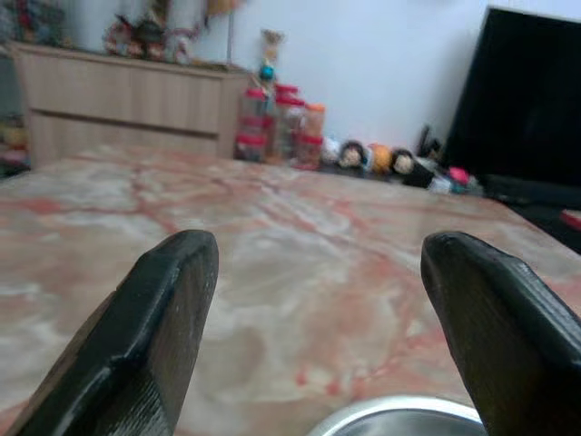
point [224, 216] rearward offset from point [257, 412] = 278 mm
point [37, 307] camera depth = 294 mm
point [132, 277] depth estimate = 69 mm
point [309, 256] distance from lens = 438 mm
